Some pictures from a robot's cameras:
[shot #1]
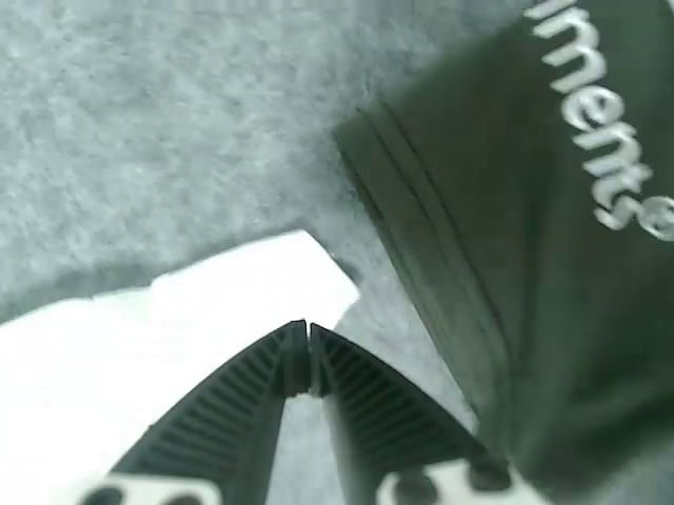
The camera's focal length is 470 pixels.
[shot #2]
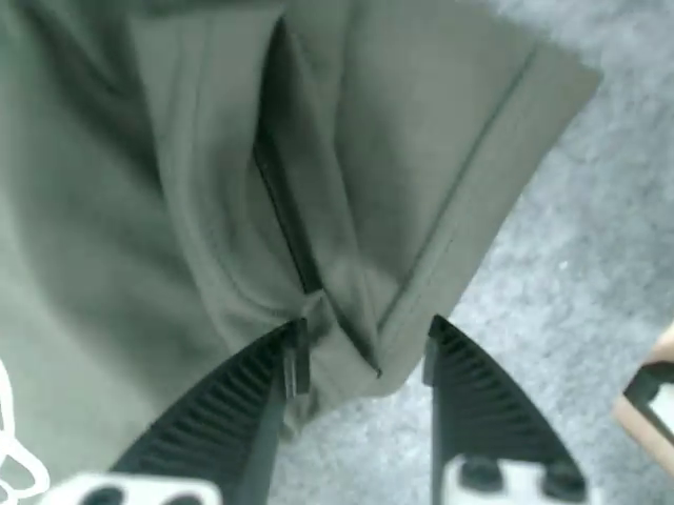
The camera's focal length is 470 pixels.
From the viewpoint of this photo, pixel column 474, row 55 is 12cm away.
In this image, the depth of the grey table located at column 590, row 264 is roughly 14cm.
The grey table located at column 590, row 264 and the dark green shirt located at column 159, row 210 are 12cm apart.
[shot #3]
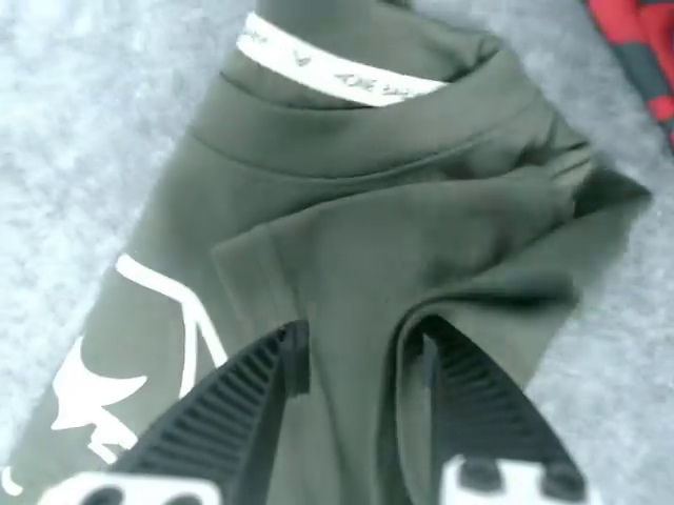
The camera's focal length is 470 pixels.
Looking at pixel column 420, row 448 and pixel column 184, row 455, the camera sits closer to pixel column 184, row 455.
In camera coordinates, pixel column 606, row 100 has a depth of 15cm.
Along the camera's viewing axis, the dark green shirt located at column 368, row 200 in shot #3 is 15cm out.
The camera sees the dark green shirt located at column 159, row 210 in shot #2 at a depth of 12cm.
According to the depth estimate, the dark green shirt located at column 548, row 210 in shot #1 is 15cm from the camera.
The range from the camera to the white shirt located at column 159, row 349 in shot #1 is 16cm.
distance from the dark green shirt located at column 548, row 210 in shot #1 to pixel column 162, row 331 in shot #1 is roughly 13cm
